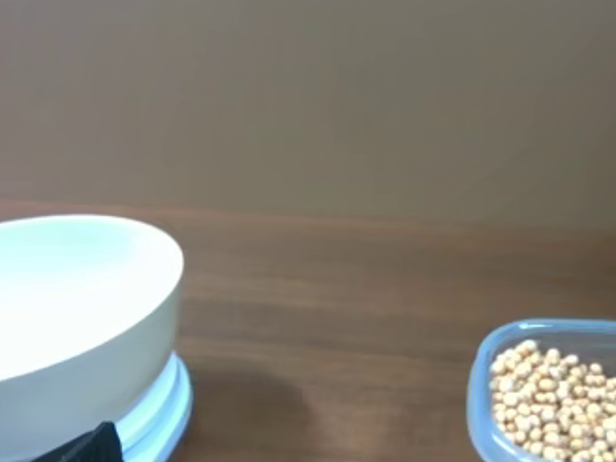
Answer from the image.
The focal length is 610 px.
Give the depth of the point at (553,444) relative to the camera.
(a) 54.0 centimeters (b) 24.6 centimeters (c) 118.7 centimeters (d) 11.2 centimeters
(b)
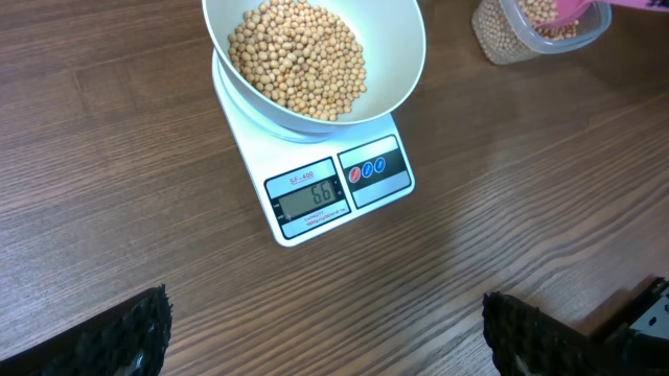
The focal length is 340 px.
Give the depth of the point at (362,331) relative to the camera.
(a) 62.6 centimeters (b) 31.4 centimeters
(b)
